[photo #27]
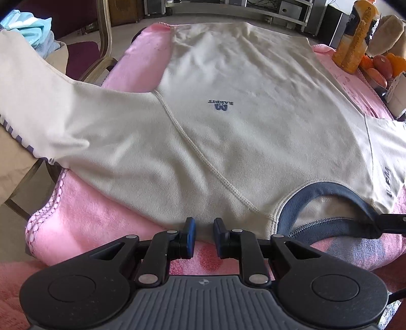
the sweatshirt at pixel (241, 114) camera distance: 8.9 in.
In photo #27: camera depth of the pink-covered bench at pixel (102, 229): 6.2 in.
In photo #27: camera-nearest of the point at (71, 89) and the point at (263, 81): The point at (71, 89).
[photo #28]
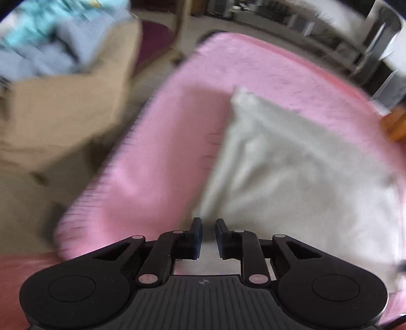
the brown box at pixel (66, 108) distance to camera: 5.3 in.
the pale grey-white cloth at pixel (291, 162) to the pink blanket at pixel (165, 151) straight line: 6.1 in.
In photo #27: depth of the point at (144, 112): 8.6 in.
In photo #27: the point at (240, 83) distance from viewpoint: 10.3 in.
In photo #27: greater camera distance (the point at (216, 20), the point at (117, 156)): The point at (216, 20).
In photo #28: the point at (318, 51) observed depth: 62.2 in.
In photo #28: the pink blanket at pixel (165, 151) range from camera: 8.3 in.
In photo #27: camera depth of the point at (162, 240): 3.6 in.
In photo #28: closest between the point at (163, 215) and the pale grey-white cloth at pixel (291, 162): The point at (163, 215).
